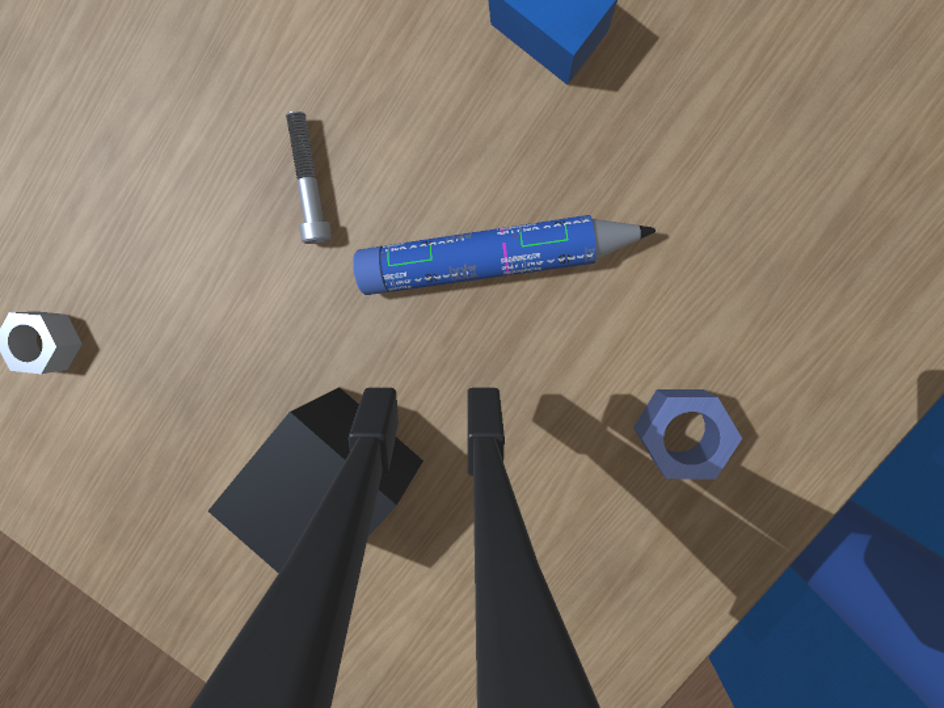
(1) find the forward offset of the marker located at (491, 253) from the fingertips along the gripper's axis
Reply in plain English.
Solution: Still 2.4 in.
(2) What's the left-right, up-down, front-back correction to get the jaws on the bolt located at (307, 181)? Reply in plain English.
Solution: Move 2.1 in left, 2.0 in up and 3.5 in forward.
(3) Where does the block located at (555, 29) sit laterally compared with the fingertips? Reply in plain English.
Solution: Estimate: 1.6 in right.
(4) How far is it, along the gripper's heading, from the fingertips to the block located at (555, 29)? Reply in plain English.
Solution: 3.1 in.
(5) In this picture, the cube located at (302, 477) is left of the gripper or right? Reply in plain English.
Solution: Looks like left.
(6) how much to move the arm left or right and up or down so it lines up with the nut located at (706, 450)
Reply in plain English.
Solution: 4.1 in right and 1.7 in down in the tool frame.
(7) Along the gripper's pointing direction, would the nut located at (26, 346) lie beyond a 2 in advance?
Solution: Yep.
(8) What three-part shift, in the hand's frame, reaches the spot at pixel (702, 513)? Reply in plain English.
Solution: The spot at pixel (702, 513) is 4.3 in right, 2.9 in down and 1.3 in forward.
